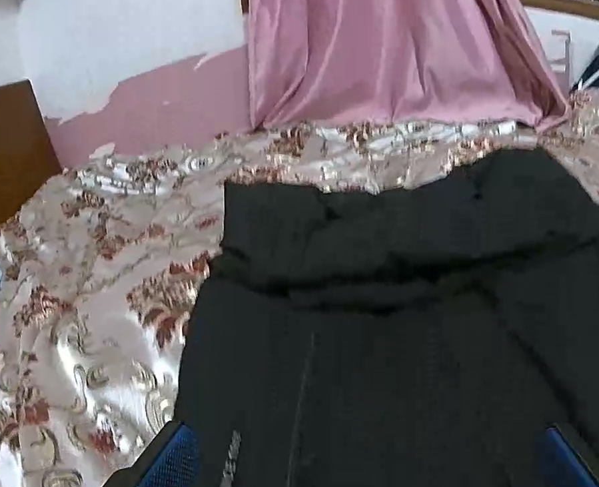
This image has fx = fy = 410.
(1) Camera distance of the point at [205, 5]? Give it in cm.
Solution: Roughly 125.6 centimeters
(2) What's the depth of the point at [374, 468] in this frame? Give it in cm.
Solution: Roughly 21.8 centimeters
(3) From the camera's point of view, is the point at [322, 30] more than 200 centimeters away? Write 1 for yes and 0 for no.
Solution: 0
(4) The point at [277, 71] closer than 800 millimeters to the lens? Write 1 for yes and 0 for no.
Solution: 0
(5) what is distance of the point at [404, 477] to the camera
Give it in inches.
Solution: Roughly 8.3 inches
